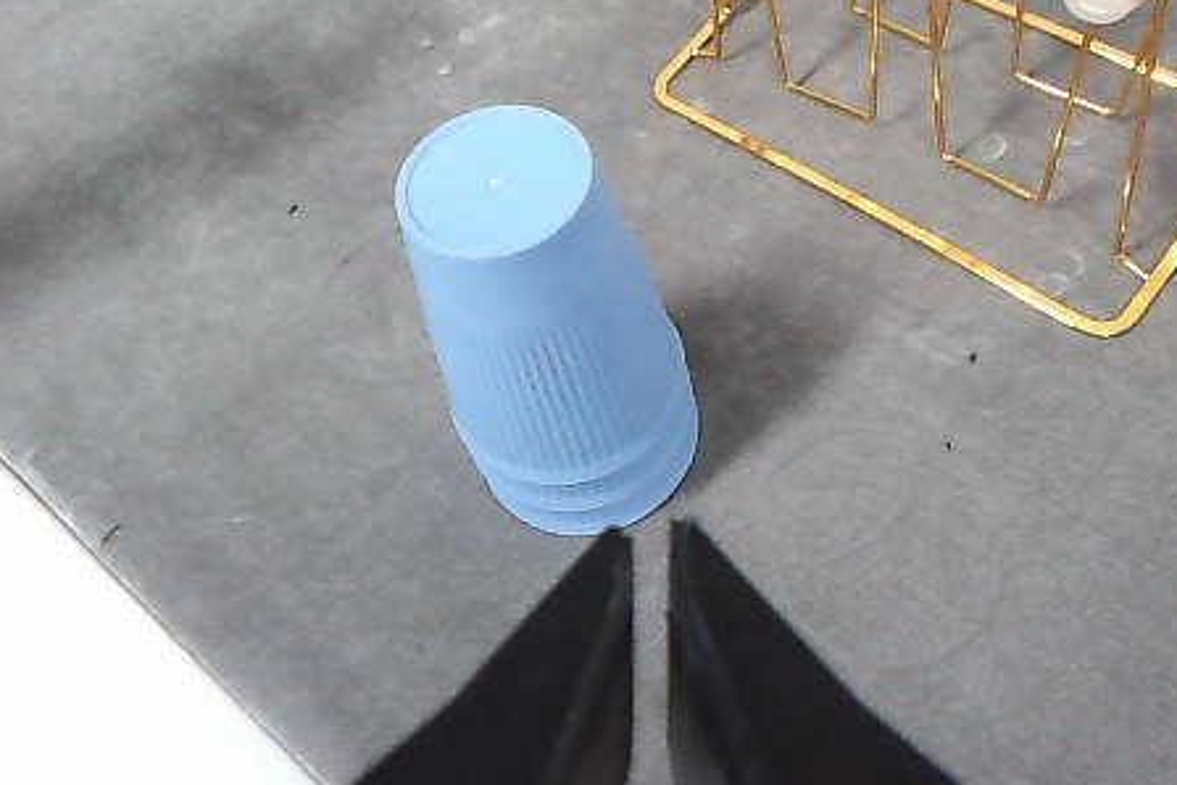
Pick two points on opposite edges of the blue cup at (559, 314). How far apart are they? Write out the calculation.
Real size ≈ 6.9 cm
Opposite edges: (436, 349), (654, 288)
Size in the image = √((654 - 436)² + (349 - 288)²) = 226 px
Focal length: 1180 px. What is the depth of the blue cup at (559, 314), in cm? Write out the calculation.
Distance from the camera = focal length · real size / size in the image = 1180 · 6.9 / 226 = 36.0 cm
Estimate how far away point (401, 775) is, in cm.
7.7
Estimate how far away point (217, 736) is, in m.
0.401
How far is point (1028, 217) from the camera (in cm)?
47.0
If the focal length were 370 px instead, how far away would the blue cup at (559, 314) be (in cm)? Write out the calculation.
Distance from the camera = focal length · real size / size in the image = 370 · 6.9 / 226 = 11.3 cm
